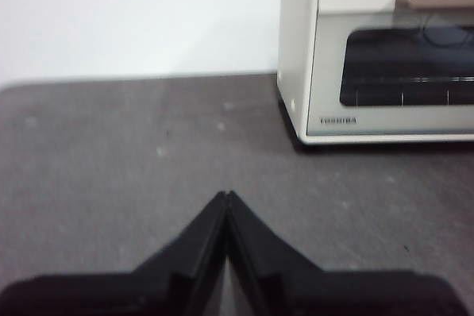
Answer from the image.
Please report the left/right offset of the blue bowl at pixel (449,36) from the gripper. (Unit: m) right 0.224
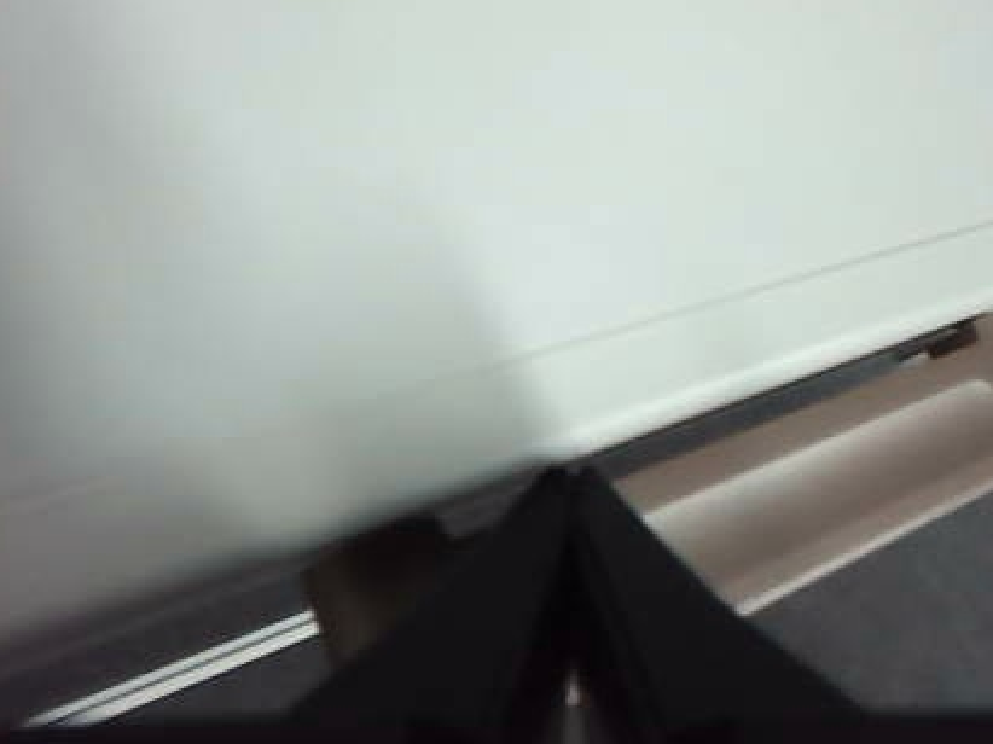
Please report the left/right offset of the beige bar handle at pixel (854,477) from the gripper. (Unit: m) right 0.043
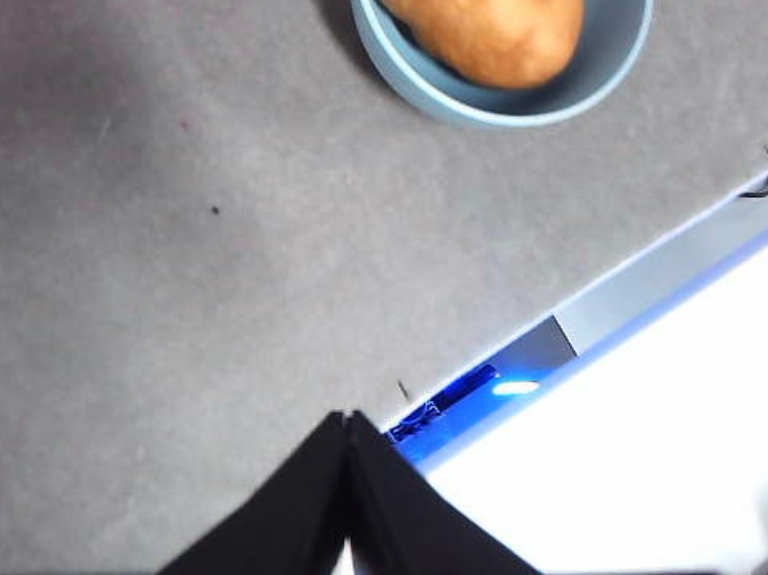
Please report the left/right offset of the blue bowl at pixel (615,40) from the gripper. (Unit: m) right 0.106
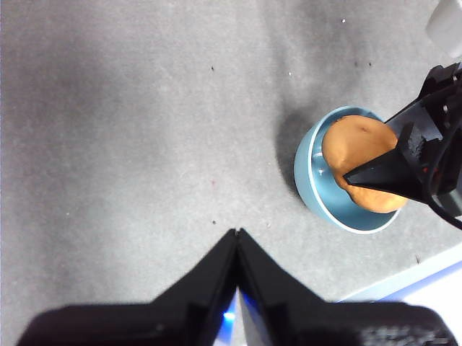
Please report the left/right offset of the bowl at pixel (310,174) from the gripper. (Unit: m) right 0.064
